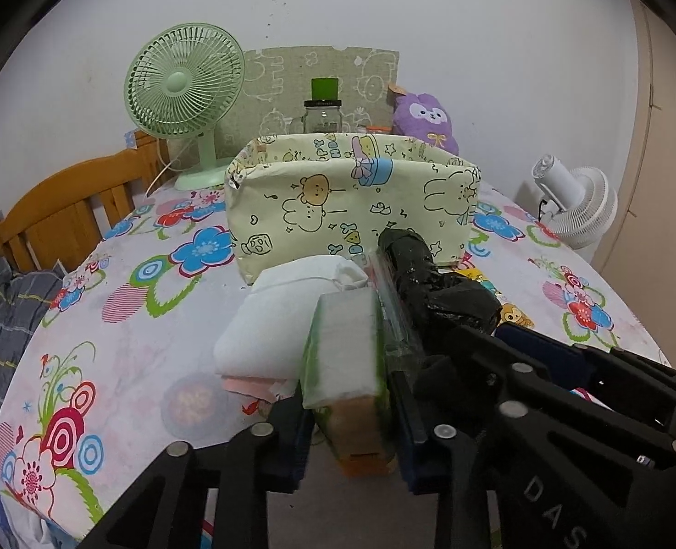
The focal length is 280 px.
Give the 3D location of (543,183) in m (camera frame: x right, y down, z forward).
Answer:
(0.546, -0.265, 0.587)

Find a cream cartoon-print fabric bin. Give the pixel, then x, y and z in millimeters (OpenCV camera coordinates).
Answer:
[346,203], at (6, -51, 199)

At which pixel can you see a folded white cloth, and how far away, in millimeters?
[283, 317], 138 millimeters

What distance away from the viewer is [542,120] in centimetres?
60.4

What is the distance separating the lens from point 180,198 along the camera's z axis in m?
0.427

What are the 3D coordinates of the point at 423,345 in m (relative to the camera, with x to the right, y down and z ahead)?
(0.044, 0.036, 0.139)

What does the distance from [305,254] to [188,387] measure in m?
0.131

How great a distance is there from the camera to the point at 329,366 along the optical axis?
0.084m

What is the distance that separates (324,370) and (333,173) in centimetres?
14.0

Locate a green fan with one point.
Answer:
(184,86)

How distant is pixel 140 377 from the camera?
0.149m

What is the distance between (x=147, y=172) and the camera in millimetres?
540

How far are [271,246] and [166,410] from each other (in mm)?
139

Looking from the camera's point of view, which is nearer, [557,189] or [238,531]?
[238,531]

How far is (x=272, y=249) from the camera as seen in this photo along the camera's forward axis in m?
0.215

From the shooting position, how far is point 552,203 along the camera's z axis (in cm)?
60.5

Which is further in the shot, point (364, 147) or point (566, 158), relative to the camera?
point (566, 158)

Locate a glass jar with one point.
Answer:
(322, 115)

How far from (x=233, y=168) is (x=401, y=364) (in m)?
0.161

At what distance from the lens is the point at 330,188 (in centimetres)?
19.1

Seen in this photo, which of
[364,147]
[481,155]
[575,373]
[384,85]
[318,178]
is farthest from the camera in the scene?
[481,155]
